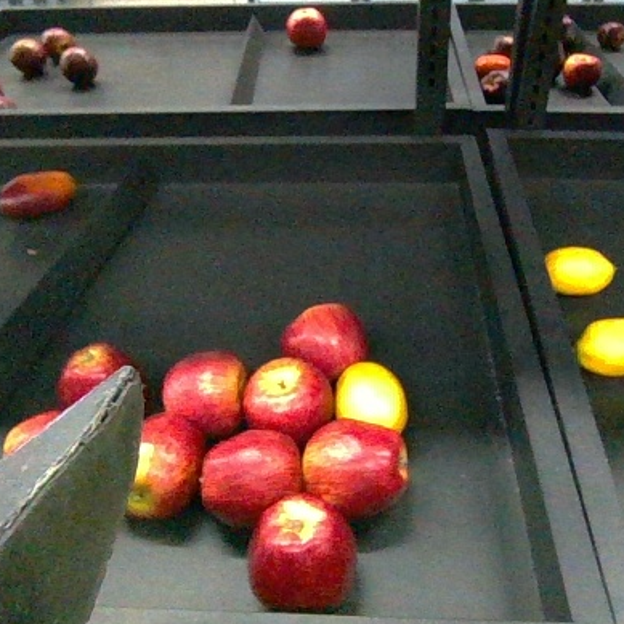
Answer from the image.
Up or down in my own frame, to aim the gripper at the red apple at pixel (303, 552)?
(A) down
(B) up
(A) down
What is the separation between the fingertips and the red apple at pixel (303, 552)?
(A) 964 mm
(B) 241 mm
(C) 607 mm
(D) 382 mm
(D) 382 mm
